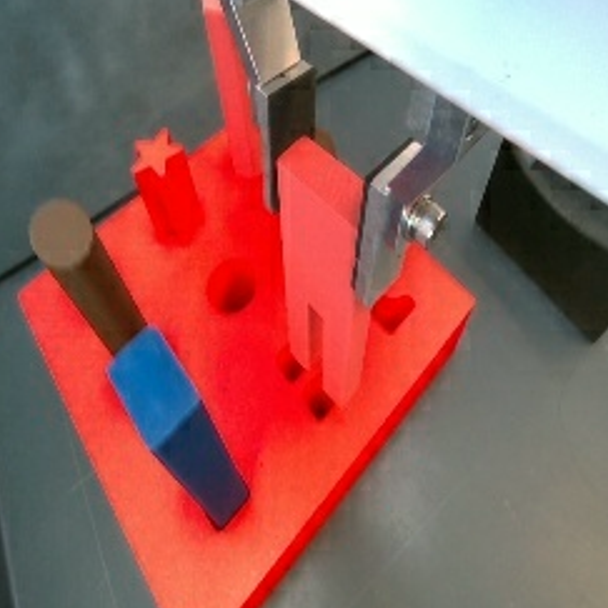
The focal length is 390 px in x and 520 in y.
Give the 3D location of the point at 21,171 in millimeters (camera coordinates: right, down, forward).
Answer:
(-249, -88, 343)

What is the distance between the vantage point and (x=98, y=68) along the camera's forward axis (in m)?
0.356

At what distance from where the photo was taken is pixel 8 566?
250 millimetres

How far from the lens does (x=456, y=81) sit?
72mm

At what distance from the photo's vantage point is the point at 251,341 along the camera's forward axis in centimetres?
25.5

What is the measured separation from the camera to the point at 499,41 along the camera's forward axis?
0.064 meters

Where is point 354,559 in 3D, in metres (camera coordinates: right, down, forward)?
(0.032, 0.121, 0.244)

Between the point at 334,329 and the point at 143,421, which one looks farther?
the point at 334,329

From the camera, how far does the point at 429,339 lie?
25.0cm

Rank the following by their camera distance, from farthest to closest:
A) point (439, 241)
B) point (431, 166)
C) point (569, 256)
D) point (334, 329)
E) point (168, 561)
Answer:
point (439, 241), point (569, 256), point (168, 561), point (334, 329), point (431, 166)

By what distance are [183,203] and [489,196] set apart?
246mm

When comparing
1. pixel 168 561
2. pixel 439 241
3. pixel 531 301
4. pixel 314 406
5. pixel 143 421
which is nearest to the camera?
pixel 143 421

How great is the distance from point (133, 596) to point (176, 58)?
1.135 ft

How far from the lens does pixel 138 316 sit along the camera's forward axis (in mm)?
205

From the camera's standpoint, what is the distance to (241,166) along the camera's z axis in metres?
0.312

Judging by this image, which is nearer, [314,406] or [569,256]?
[314,406]

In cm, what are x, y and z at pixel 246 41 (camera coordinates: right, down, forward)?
(-1.8, -6.1, 12.1)

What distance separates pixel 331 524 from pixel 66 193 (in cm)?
31.8

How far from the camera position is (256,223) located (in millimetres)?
296

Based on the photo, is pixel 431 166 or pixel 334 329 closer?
pixel 431 166

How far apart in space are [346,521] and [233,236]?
169 mm

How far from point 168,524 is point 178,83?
0.310m

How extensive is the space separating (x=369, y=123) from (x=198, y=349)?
268mm
